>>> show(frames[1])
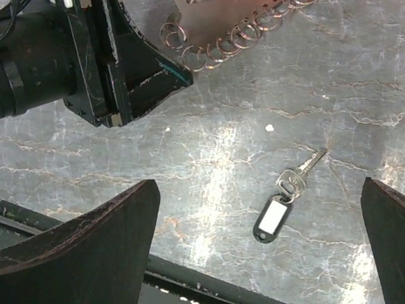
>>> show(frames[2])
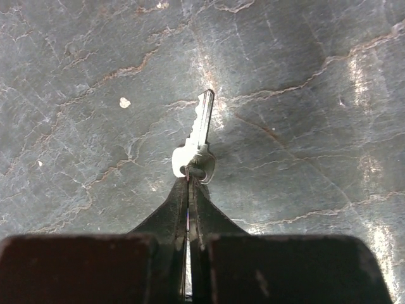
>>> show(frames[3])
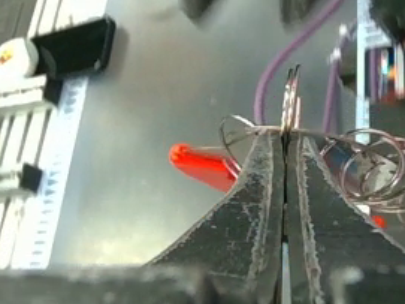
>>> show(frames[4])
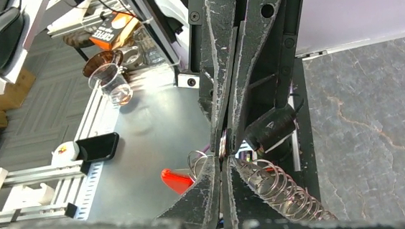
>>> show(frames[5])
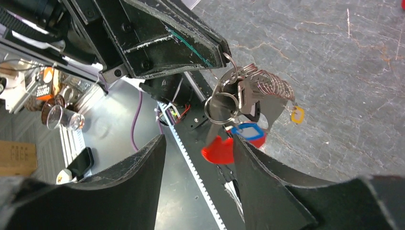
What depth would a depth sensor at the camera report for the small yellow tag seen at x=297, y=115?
16.4 in.
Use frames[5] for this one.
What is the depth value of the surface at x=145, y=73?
6.4 in.
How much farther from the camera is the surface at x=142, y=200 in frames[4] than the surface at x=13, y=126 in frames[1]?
8.9 in.
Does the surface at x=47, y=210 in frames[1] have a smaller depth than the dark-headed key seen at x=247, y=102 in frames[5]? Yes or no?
No.
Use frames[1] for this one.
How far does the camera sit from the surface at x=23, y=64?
9.2 in.
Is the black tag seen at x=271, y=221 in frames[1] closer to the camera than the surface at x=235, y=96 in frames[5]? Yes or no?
No.
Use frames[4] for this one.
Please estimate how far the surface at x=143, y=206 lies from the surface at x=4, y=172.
17.7 in.
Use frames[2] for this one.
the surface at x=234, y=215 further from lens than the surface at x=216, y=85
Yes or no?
Yes.
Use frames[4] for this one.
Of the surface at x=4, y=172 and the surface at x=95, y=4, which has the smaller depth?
The surface at x=4, y=172.
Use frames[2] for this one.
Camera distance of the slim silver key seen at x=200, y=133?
5.7 in.
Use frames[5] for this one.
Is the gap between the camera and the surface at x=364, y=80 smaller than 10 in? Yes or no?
No.
